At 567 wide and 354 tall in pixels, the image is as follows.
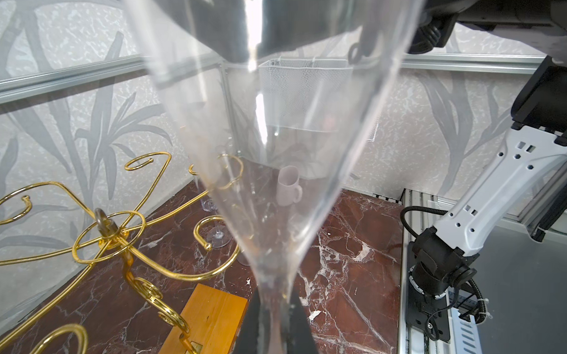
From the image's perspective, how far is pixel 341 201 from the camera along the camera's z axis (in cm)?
68.3

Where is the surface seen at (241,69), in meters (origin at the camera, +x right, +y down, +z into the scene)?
(-0.023, -0.056, 0.118)

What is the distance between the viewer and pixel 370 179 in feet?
2.488

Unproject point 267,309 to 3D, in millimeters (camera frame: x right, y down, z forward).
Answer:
(-6, 46, 78)

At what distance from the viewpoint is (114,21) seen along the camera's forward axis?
504mm

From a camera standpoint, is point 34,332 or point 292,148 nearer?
point 292,148

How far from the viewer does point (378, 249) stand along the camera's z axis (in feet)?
1.790

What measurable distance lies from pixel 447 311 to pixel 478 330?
0.174ft

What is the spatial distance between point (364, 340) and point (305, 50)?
471 mm

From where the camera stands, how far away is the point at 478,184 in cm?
34.5

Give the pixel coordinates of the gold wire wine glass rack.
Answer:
(107,225)

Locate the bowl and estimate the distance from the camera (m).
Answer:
(271, 147), 0.129 m

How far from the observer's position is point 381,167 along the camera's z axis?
28.32 inches

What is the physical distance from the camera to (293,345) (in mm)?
62

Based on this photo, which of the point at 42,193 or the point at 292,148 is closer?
the point at 292,148

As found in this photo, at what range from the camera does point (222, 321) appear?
0.407m

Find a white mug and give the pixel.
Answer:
(288, 186)

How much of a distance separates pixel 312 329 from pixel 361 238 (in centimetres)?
25.1

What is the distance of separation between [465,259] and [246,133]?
1.446 ft

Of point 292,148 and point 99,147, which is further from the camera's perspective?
point 99,147
